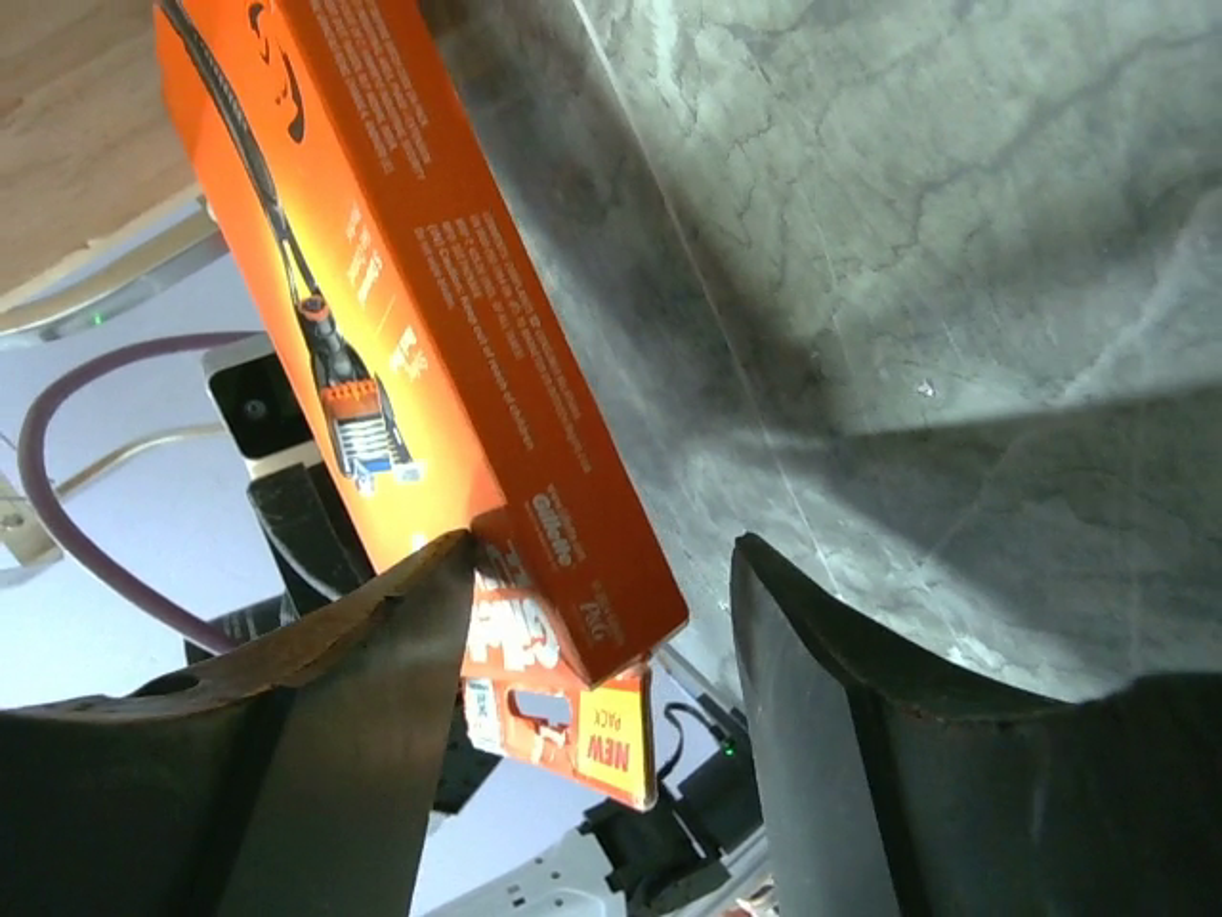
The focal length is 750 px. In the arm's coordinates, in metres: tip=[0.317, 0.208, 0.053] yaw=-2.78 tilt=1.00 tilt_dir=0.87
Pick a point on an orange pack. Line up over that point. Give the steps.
Orange pack: pixel (319, 119)
Spot straight below the gripper: (599, 547)
Error right in the image: about -0.082 m
Error up in the image: about 0.042 m
Image right, in the arm's axes = (cos(yaw), sin(yaw)) = (cos(-2.78), sin(-2.78)) = (-0.935, -0.354)
Image up, in the arm's axes = (-sin(yaw), cos(yaw)) = (0.354, -0.935)
Move = error right * image right + error up * image up = -0.082 * (-0.935, -0.354) + 0.042 * (0.354, -0.935) = (0.092, -0.010) m
New position = tip + move = (0.317, 0.208) + (0.092, -0.010) = (0.409, 0.198) m
Length of the move = sqrt(0.092^2 + (-0.010)^2) = 0.093 m
Already lined up (within 0.02 m)? 0.093 >= 0.02, so no
